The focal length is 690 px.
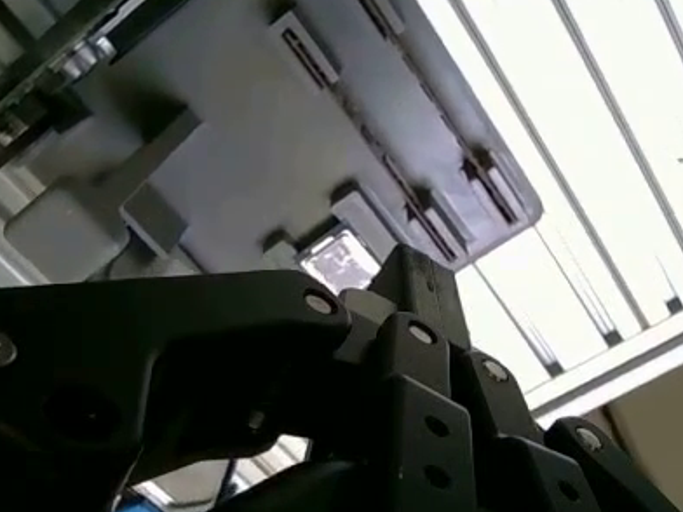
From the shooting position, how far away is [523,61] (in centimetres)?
33.3

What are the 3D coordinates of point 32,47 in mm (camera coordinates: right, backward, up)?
(-148, -348, 99)

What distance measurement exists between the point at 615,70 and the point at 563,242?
9.3 centimetres

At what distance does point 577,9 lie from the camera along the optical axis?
12.65 inches

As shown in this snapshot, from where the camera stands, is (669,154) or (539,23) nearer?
(539,23)

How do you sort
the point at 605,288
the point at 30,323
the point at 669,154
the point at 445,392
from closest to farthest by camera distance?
the point at 30,323 → the point at 445,392 → the point at 669,154 → the point at 605,288

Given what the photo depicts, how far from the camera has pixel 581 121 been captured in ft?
1.127

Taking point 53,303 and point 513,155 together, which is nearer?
point 53,303

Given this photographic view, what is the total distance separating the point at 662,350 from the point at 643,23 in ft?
0.623

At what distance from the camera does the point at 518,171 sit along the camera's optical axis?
349 mm

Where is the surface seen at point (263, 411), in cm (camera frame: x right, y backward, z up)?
(-1.3, -11.4, -2.6)

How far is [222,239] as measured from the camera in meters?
0.375

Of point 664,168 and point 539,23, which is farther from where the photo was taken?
point 664,168

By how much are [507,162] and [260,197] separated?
0.128m

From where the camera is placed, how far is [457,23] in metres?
0.328

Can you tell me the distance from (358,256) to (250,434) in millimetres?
251

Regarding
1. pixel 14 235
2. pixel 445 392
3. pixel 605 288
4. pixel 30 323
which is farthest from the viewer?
pixel 605 288

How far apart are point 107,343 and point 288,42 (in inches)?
9.80

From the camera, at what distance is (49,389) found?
0.077m

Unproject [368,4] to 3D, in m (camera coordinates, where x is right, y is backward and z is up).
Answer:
(0.012, -0.304, 0.107)

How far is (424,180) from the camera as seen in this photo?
35.4 centimetres

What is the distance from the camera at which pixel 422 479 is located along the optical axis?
0.257 feet

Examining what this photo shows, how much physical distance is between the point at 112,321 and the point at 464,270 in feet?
1.009
